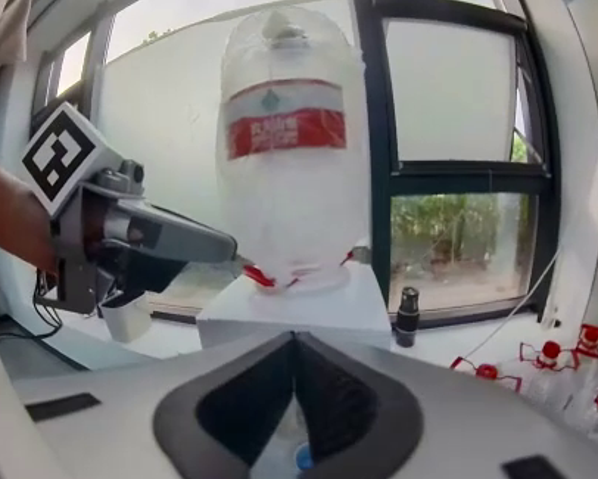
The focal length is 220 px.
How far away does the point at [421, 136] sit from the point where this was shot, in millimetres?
approximately 841 mm

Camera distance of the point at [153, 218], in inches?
approximately 6.2 in

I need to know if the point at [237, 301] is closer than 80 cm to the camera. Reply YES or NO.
YES

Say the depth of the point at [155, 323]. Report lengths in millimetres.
approximately 1092 mm

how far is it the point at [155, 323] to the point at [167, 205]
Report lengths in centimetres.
approximately 66.3 cm

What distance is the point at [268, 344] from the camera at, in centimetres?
approximately 10.2 cm

